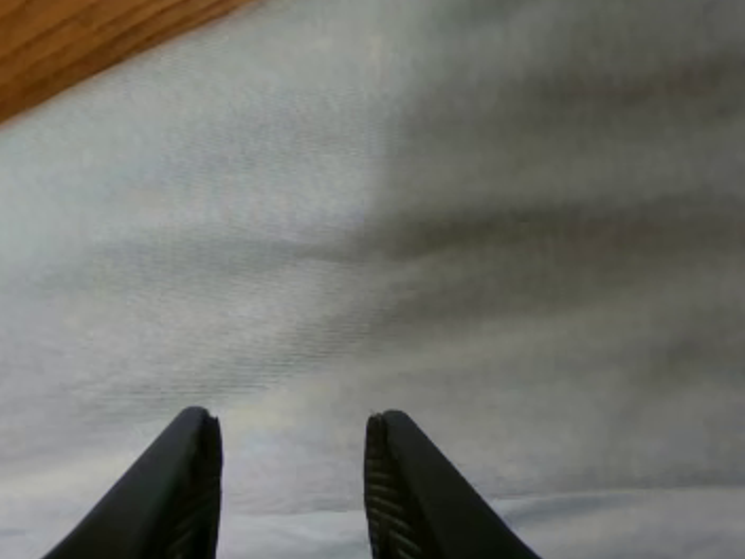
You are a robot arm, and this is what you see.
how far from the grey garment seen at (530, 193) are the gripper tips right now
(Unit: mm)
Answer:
84 mm
